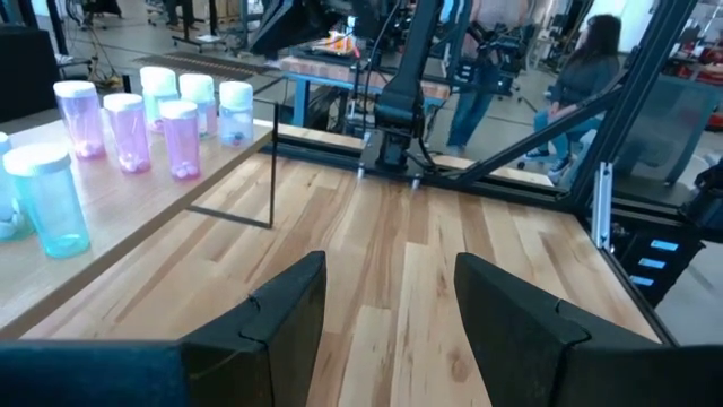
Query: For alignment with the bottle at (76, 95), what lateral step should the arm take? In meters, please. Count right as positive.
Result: -0.240
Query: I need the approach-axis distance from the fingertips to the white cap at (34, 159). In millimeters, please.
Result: 88
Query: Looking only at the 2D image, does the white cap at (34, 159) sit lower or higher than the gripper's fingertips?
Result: Higher.
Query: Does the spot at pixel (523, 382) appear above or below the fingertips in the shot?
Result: Below.
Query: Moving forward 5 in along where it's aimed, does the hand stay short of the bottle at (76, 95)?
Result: Yep.
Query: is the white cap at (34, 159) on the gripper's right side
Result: Nope.
